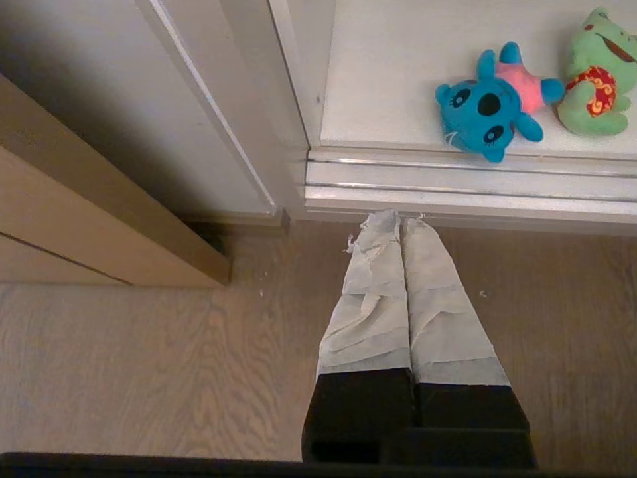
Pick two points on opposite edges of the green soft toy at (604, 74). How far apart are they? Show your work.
Real size ≈ 11.2 cm
Opposite edges: (568, 66), (636, 81)
Size in the image = √((636 − 568)² + (81 − 66)²) = 70 px
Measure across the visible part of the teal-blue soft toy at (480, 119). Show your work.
Real size ≈ 16.8 cm
Opposite edges: (450, 143), (537, 77)
Size in the image = √((537 − 450)² + (143 − 77)²) = 109 px
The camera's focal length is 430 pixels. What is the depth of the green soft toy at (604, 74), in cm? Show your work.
Distance from the camera = focal length × real size ÷ size in the image = 430 × 11.2 ÷ 70 = 68.8 cm
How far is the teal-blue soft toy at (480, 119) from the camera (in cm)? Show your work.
Distance from the camera = focal length × real size ÷ size in the image = 430 × 16.8 ÷ 109 = 66.3 cm
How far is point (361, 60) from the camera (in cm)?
76.3
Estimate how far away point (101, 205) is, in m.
0.369
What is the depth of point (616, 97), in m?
0.667
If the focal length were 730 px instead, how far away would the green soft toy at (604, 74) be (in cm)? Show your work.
Distance from the camera = focal length × real size ÷ size in the image = 730 × 11.2 ÷ 70 = 116.8 cm
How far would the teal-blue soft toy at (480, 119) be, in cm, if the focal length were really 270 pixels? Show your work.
Distance from the camera = focal length × real size ÷ size in the image = 270 × 16.8 ÷ 109 = 41.6 cm
